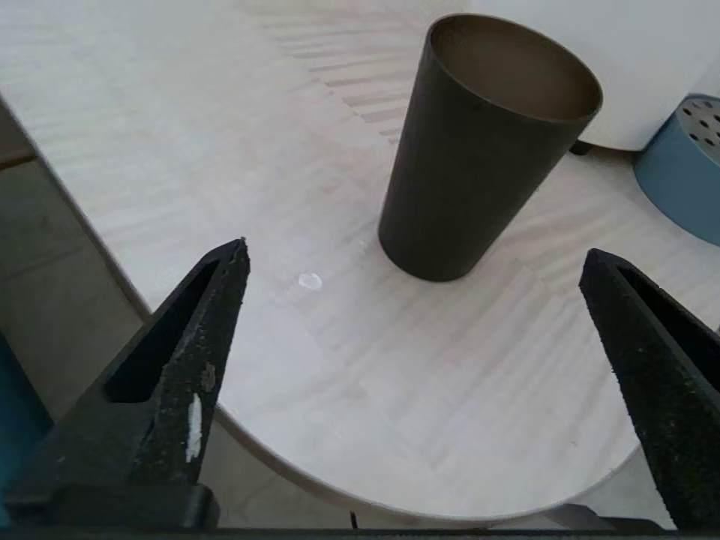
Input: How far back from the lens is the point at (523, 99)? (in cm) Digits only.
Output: 23.8
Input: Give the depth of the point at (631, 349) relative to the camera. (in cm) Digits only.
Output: 10.0
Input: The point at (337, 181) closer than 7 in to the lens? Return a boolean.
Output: false
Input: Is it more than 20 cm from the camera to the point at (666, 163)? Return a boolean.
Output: true
